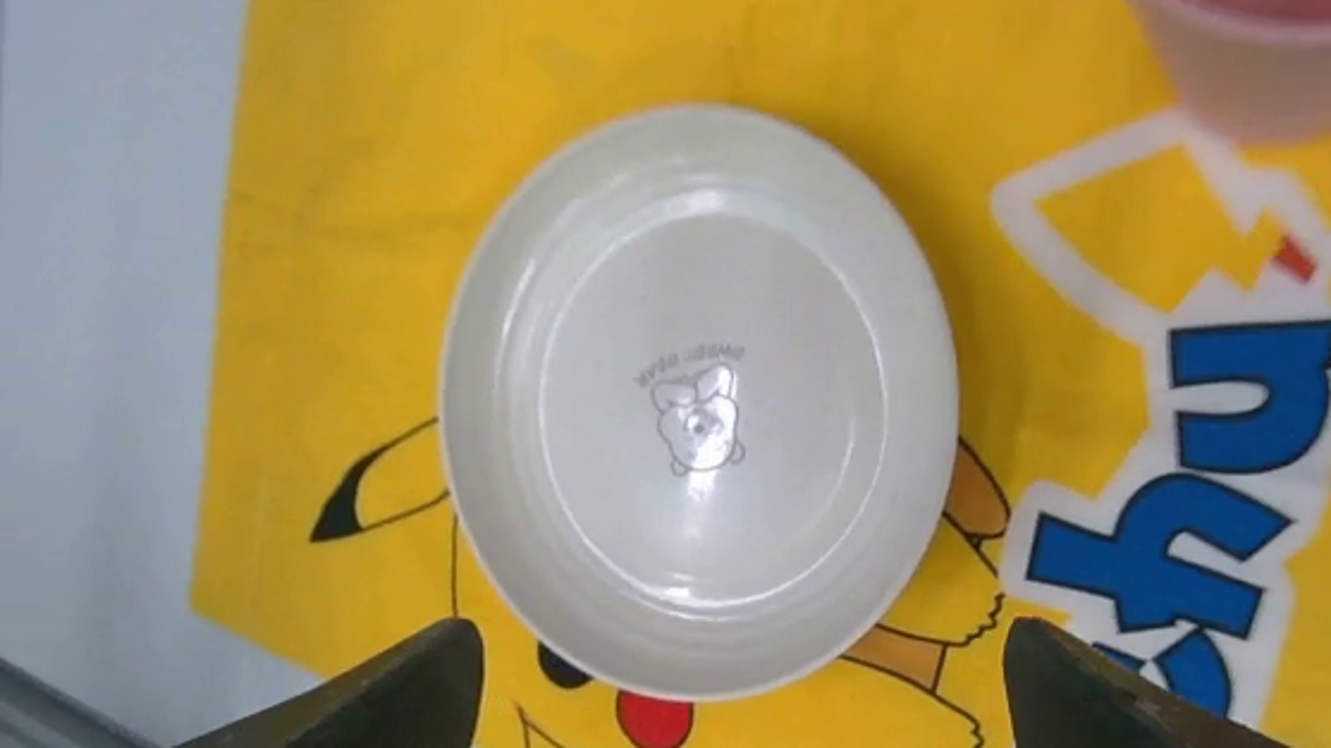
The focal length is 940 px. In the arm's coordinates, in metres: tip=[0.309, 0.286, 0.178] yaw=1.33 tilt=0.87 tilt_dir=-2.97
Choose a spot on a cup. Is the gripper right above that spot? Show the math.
Cup: at (1291, 80)
Going straight down, the gripper lands at: (968, 534)
Error right in the image ≈ 0.079 m
Error up in the image ≈ 0.100 m
Image right, in the arm's axes = (cos(yaw), sin(yaw)) = (cos(1.33), sin(1.33)) = (0.238, 0.971)
Image up, in the arm's axes = (-sin(yaw), cos(yaw)) = (-0.971, 0.238)
Move = error right × image right + error up × image up = 0.079 × (0.238, 0.971) + 0.100 × (-0.971, 0.238) = (-0.078, 0.101) m
Goal = tip + move = (0.309, 0.286) + (-0.078, 0.101) = (0.231, 0.387) m
Length of the move = √((-0.078)² + 0.101²) = 0.128 m
Lined up (within 0.02 m)? 0.128 ≥ 0.02, so no
